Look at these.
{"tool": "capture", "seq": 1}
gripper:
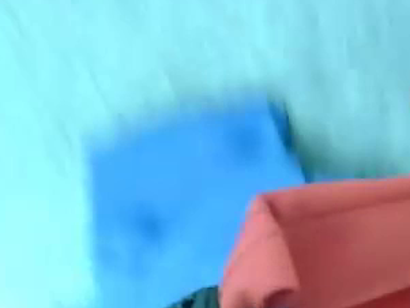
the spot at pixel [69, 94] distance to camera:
14 in
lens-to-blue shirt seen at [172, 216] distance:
12 in
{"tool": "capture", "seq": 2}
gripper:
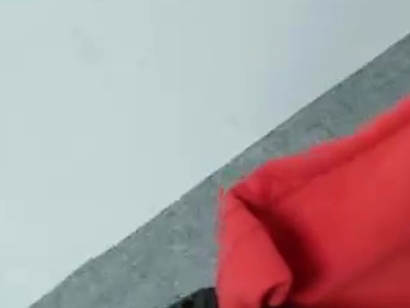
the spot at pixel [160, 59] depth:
17 in
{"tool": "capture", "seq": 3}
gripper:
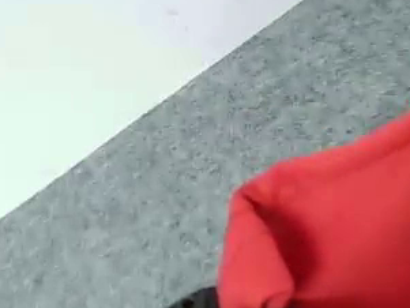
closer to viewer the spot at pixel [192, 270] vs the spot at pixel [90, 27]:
the spot at pixel [192, 270]
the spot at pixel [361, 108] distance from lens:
10 in
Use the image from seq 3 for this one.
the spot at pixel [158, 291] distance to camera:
10 in
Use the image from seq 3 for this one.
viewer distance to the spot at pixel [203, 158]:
11 in
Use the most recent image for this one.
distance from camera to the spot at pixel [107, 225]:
12 in
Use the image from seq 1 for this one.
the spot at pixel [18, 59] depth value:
15 in
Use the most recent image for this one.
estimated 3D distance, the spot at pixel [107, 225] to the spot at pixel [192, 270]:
2 in
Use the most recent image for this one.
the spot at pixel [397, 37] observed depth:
11 in
